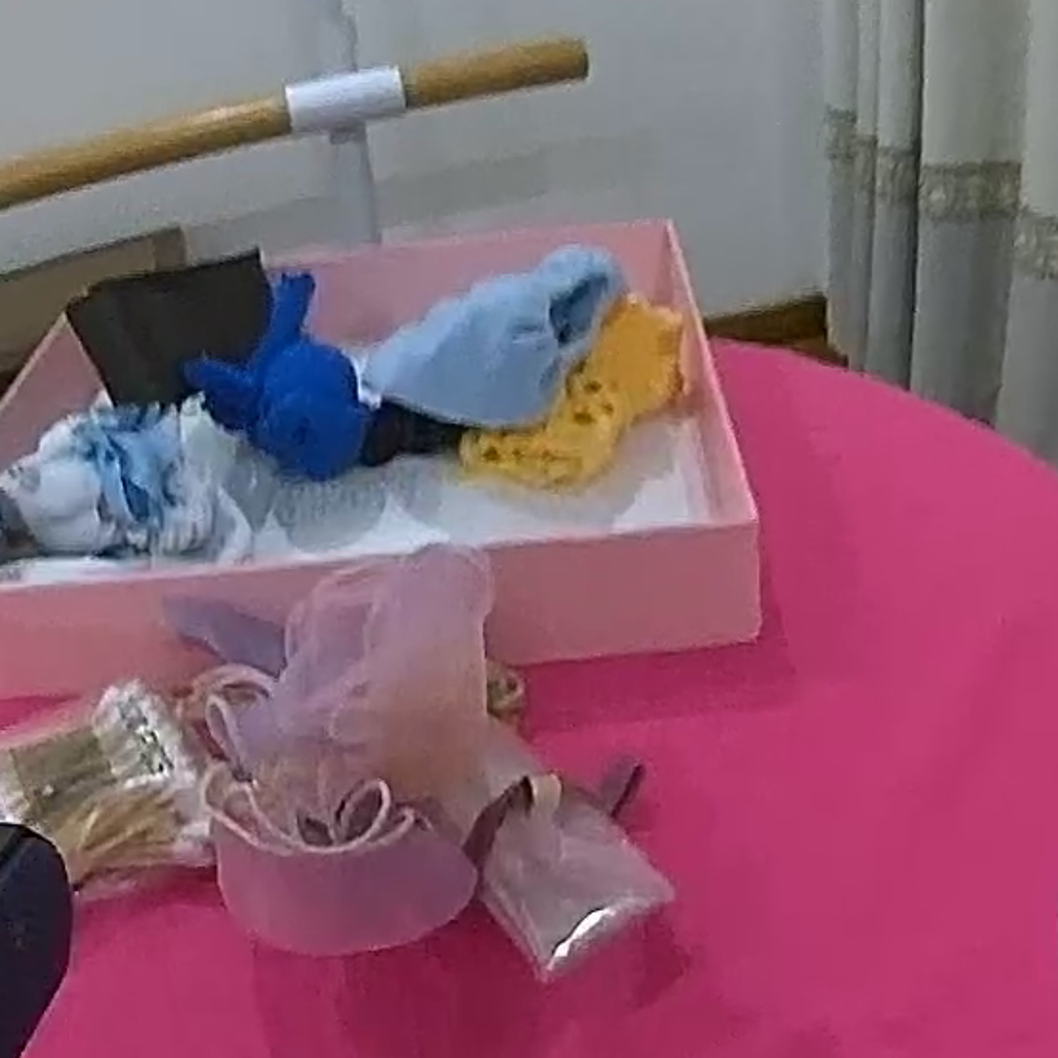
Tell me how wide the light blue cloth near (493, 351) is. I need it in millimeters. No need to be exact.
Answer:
53
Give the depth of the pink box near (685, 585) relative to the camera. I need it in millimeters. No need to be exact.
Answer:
347
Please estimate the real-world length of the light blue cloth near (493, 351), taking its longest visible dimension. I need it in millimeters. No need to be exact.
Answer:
88
